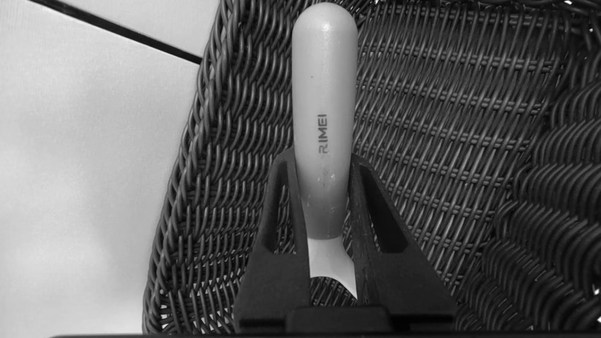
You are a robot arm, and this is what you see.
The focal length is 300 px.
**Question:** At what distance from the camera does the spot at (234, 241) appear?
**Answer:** about 8.4 inches

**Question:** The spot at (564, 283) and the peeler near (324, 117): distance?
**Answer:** about 4.3 inches

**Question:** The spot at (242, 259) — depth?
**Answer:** about 8.9 inches

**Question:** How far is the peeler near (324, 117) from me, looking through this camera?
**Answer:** about 4.3 inches

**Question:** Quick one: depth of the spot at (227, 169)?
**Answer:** about 7.4 inches

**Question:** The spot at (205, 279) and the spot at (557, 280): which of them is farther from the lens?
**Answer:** the spot at (205, 279)

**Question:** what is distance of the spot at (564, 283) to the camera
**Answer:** about 4.5 inches

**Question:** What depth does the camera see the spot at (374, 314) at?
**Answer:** about 2.5 inches

